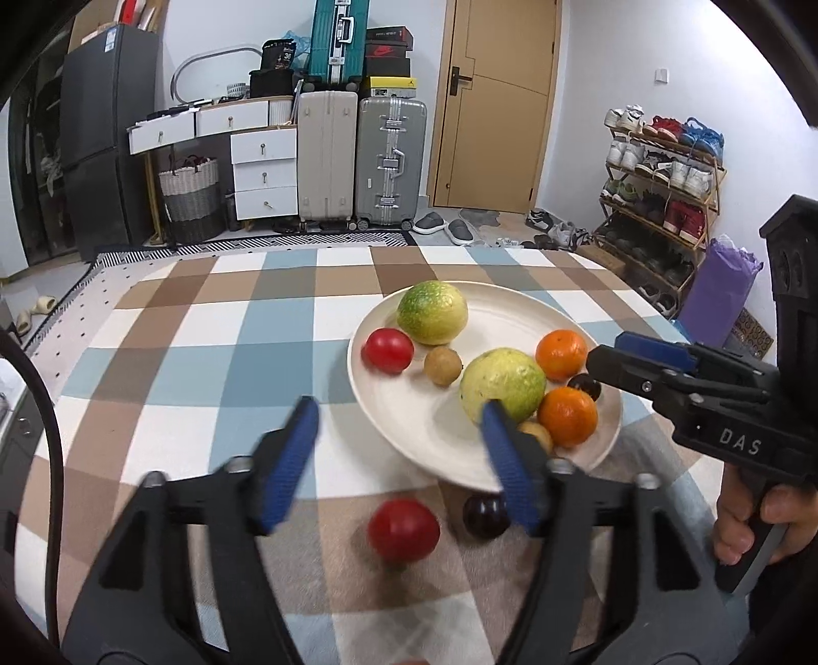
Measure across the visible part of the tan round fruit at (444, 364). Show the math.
Physical size ~ 2.4 cm
Edges: (429, 378), (456, 353)
Size in pixels = sqrt((456 - 429)**2 + (378 - 353)**2) = 37 px
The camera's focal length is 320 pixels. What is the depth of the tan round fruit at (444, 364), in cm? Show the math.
Distance = focal length * physical size / size in pixels = 320 * 2.4 / 37 = 20.8 cm
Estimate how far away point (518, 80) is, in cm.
163.4
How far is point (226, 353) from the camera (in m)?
0.220
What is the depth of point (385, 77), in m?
1.271
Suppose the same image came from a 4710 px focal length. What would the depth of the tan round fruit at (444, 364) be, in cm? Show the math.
Distance = focal length * physical size / size in pixels = 4710 * 2.4 / 37 = 305.5 cm
